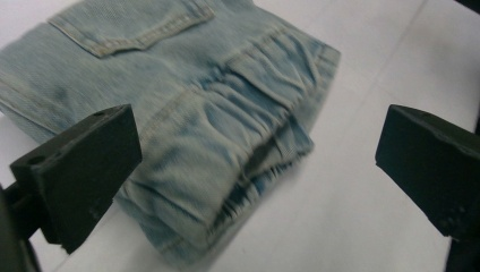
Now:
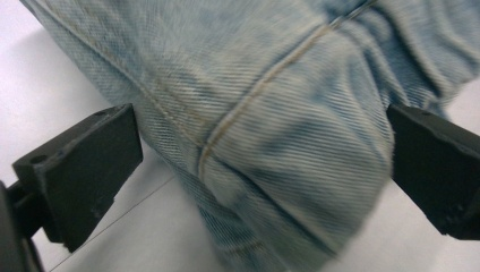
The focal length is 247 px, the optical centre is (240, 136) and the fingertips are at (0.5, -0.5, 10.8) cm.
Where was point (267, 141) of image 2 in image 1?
[154, 162]
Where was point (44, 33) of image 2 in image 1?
[8, 121]
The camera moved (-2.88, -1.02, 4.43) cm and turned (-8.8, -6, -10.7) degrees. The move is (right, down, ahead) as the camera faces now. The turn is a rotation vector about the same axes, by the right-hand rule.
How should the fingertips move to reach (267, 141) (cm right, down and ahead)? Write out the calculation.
Match in image 1: (154, 162)
Lens distortion: small
Without the rotation = (154, 162) rotated by (8.8, 6, 10.7) degrees = (182, 110)
Shift in x = 182 − 267 = -85 px
Pixels from centre = 182 − 240 = -58 px
Depth = (focal length × move right − pixels from centre × move ahead) / shift = (247 × (-2.88) − (-58) × 4.43) / (-85) = (-711.36 − (-256.94)) / (-85) = -454.42 / (-85) = 5.3 cm
Right of the camera = (x − centre x) × depth / focal length = (267 − 240) × 5.3 / 247 = 0.6 cm
Down from the camera = (y − centre y) × depth / focal length = (141 − 136) × 5.3 / 247 = 0.1 cm
From the fingertips = (right, down, depth) − fingertips = (0.6, 0.1, 5.3) − (0.5, -0.5, 10.8) = (0.1, 0.6, -5.5) cm
Is that point where the fingertips would close? no
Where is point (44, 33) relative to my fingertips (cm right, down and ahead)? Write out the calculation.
Match in image 1: (8, 121)
Lens distortion: small, but the shift is too small to rely on once the turn is undone
Estimated depth ≈ 12.1 cm
Right of the camera = (x − centre x) × depth / focal length = (44 − 240) × 12.1 / 247 = -9.6 cm
Down from the camera = (y − centre y) × depth / focal length = (33 − 136) × 12.1 / 247 = -5.0 cm
From the fingertips = (right, down, depth) − fingertips = (-9.6, -5.0, 12.1) − (0.5, -0.5, 10.8) = (-10.1, -4.5, 1.3) cm
Is that point where the fingertips would close? no
